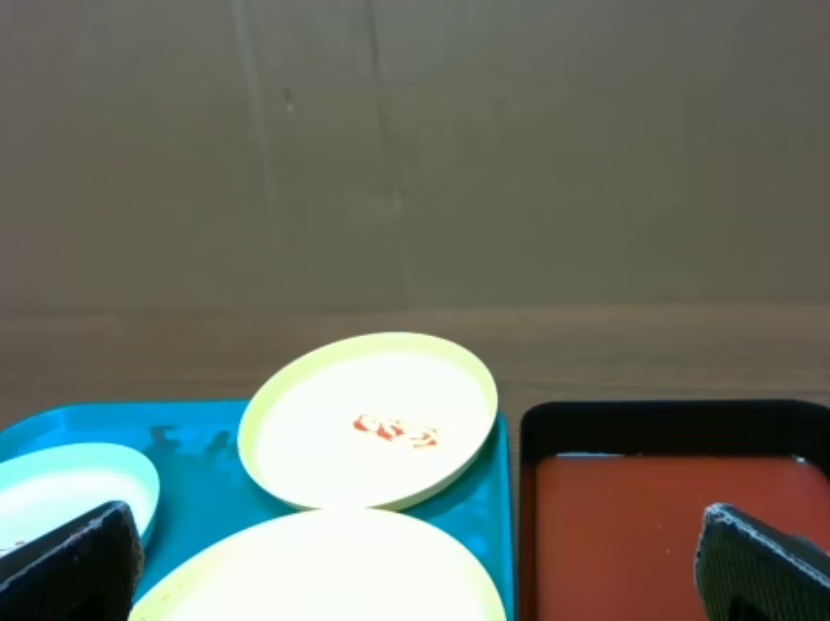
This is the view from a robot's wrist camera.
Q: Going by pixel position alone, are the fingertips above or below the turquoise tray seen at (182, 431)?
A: The fingertips appear below the turquoise tray seen at (182, 431) in the frame.
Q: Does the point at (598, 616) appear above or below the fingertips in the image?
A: In the image, the point at (598, 616) is below the fingertips.
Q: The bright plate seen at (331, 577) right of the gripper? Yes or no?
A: no
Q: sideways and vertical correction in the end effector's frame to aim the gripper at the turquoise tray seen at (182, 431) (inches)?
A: It's 7.5 in to the left and 8.1 in down in the gripper's frame.
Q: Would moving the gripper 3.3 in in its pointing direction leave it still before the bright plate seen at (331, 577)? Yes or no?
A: yes
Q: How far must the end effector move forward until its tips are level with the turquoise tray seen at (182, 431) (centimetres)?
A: About 31.8 cm.
